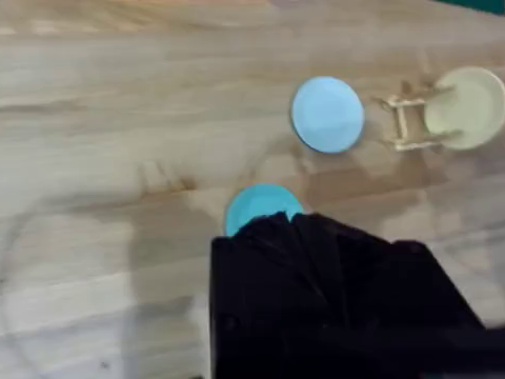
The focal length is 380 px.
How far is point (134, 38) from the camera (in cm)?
51.9
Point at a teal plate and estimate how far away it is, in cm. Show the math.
Position in the image: (260, 206)
Edge pixels: (225, 215), (294, 194)
Apparent size = sqrt((294 - 225)^2 + (215 - 194)^2) = 72 px
Actual size: about 10.4 cm
Depth = focal length * actual size / apparent size = 380 * 10.4 / 72 = 54.9 cm
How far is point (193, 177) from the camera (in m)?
0.518
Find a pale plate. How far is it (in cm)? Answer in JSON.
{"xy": [327, 114], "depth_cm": 56.6}
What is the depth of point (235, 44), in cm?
55.0
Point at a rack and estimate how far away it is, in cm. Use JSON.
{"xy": [407, 116], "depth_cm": 60.1}
